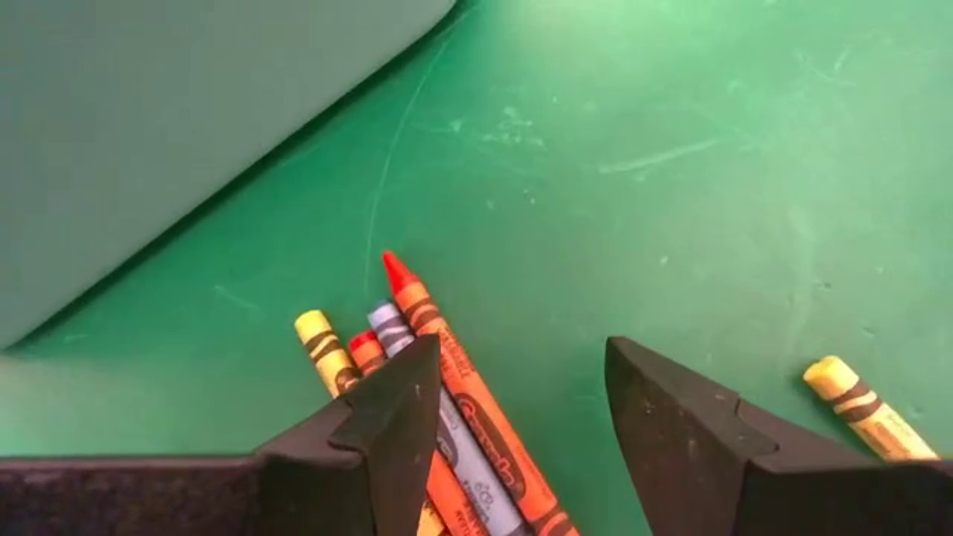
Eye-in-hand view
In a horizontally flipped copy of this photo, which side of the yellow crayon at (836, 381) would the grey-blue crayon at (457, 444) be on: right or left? Right.
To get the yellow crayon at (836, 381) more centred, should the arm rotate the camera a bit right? Yes.
